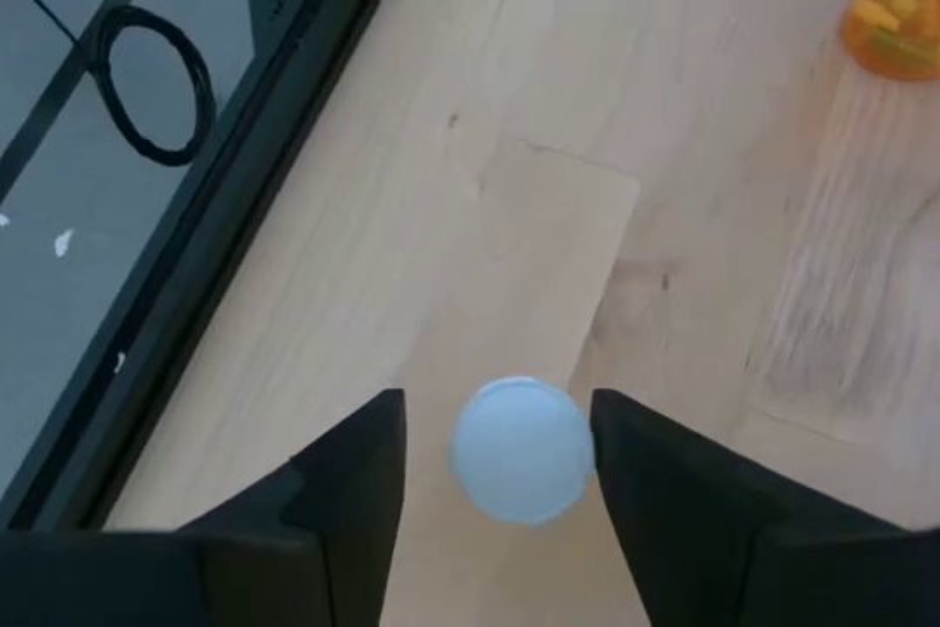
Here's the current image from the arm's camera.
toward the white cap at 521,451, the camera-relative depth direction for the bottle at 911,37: closer
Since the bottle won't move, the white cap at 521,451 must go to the right in the image to meet it.
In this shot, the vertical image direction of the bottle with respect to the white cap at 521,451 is up.
